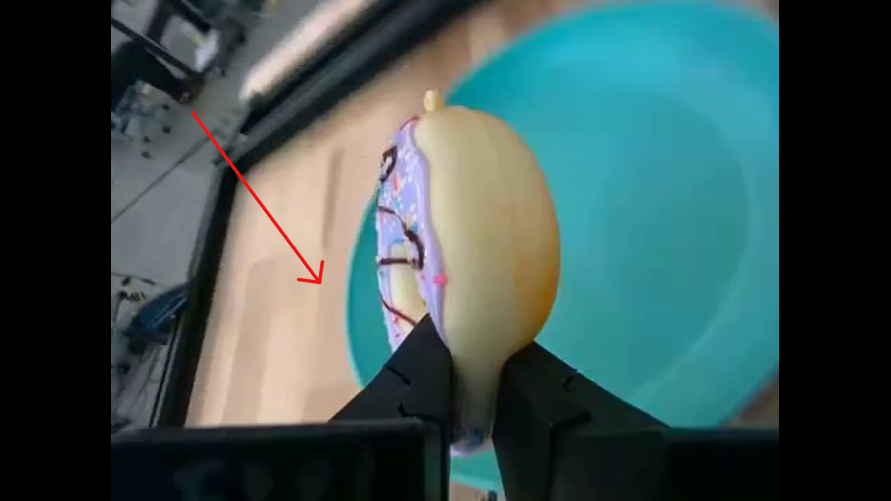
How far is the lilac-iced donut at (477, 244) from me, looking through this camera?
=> Estimated at 3.0 inches.
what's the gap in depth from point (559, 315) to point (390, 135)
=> Depth difference is 5.1 inches.
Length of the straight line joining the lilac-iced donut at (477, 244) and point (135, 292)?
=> Estimated: 140.5 inches.
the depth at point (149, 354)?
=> 101.1 inches or so.
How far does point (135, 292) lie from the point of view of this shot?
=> It's roughly 116.0 inches from the lens.
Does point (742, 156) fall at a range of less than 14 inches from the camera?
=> yes
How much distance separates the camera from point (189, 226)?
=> Maybe 113.9 inches.
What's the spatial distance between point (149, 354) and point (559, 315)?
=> 119.8 inches
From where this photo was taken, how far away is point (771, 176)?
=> It's roughly 5.5 inches from the lens.
